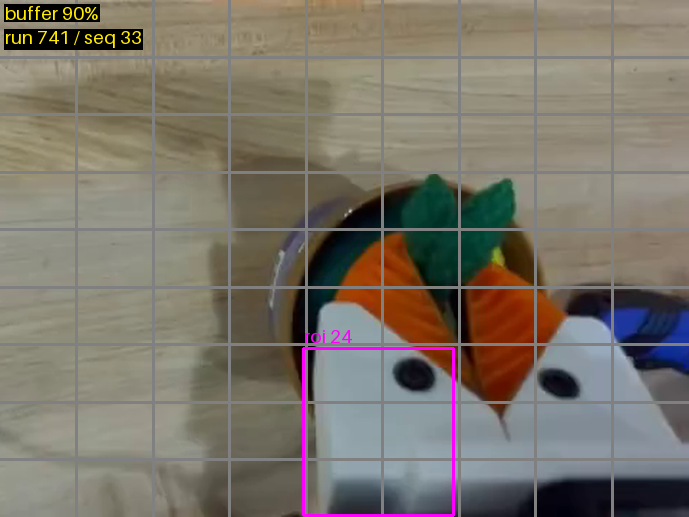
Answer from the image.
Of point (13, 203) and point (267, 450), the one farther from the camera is point (267, 450).
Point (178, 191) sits thirty centimetres from the camera.
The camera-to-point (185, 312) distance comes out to thirty-one centimetres.
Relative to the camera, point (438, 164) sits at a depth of thirty-five centimetres.
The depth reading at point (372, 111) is thirty-four centimetres.
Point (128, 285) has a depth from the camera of thirty centimetres.
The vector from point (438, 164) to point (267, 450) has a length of twenty-two centimetres.
